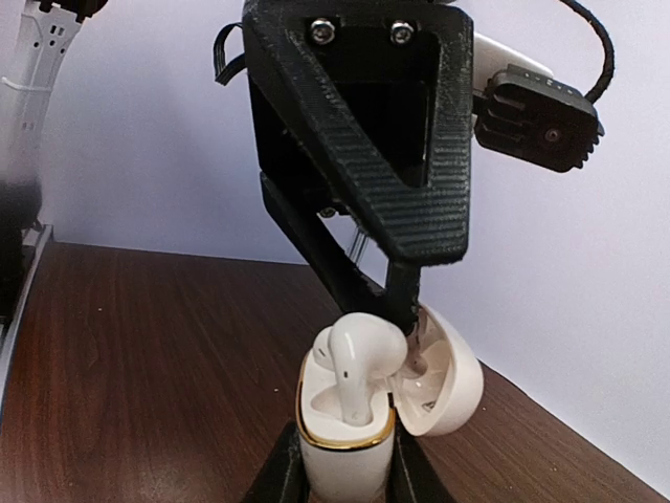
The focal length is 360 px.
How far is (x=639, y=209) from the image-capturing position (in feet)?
1.438

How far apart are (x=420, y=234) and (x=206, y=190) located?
66.3cm

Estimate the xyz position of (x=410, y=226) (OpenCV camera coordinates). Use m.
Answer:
(0.013, -0.004, 0.063)

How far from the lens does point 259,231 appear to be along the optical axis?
2.492 feet

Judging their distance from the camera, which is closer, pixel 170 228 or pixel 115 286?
pixel 115 286

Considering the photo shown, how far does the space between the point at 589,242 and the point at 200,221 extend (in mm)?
727

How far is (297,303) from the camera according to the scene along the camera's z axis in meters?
0.600

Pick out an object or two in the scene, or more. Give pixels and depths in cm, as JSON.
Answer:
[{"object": "white charging case", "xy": [340, 445], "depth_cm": 6.3}, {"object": "white earbud", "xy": [355, 362], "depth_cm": 6.8}]

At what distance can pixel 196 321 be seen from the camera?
444 millimetres

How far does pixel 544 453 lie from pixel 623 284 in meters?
0.296

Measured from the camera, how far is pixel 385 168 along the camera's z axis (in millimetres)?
66

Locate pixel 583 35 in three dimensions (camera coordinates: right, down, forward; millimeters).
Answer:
(487, -428, 503)

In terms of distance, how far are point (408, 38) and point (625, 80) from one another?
67.0 cm

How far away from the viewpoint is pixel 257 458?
273 millimetres

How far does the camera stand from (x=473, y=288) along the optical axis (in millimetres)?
674

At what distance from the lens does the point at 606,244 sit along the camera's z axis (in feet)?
1.575

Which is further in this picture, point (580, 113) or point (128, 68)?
point (128, 68)

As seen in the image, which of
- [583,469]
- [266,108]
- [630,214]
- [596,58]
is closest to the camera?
[266,108]
